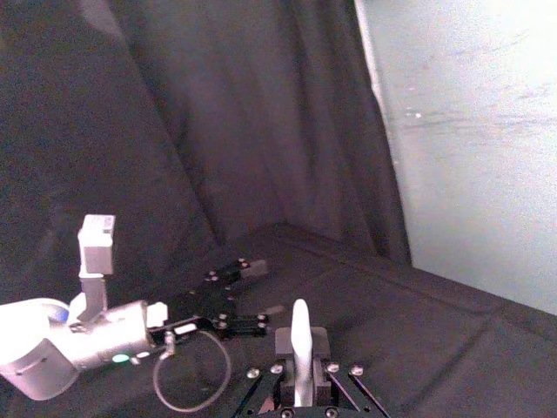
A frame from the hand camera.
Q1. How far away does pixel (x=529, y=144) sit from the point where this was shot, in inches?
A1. 24.1 in.

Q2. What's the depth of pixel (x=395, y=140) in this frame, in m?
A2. 0.859 m.

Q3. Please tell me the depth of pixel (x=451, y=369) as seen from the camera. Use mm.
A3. 366 mm.

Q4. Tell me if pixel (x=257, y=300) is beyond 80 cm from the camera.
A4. No.

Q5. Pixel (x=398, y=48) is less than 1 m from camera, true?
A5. Yes.

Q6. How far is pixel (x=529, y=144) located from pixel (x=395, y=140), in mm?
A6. 299 mm.

